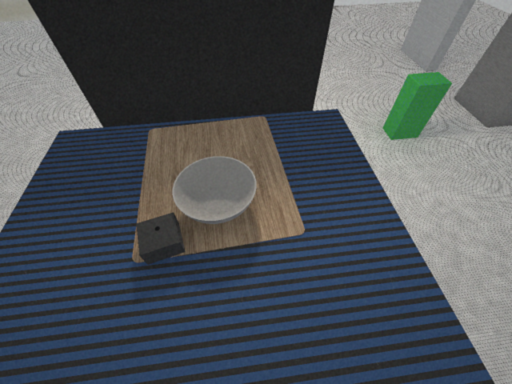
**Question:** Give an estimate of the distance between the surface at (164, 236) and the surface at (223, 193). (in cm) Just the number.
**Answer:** 15.1

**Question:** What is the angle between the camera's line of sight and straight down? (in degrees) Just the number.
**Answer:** 38

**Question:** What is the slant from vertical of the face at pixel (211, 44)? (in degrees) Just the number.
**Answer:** 0

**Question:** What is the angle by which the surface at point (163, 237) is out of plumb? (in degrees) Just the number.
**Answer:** 90

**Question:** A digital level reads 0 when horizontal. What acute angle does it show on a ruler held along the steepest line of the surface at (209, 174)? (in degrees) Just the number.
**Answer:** 53

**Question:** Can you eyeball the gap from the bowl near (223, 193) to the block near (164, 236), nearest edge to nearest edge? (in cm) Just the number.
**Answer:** 1.3

